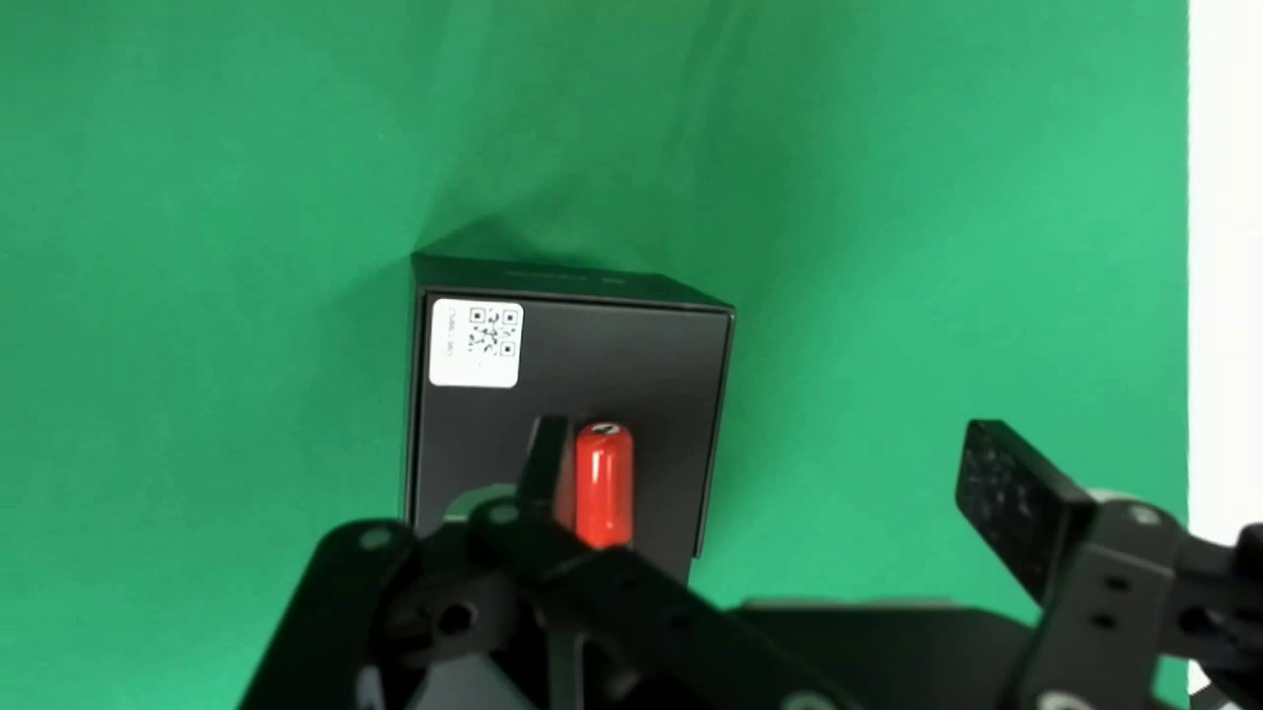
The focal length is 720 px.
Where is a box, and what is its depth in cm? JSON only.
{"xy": [631, 359], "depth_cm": 23.0}
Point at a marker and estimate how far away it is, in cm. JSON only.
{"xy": [604, 484], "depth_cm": 22.8}
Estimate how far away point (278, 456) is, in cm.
27.5
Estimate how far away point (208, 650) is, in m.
0.284
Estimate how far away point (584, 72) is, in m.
0.278
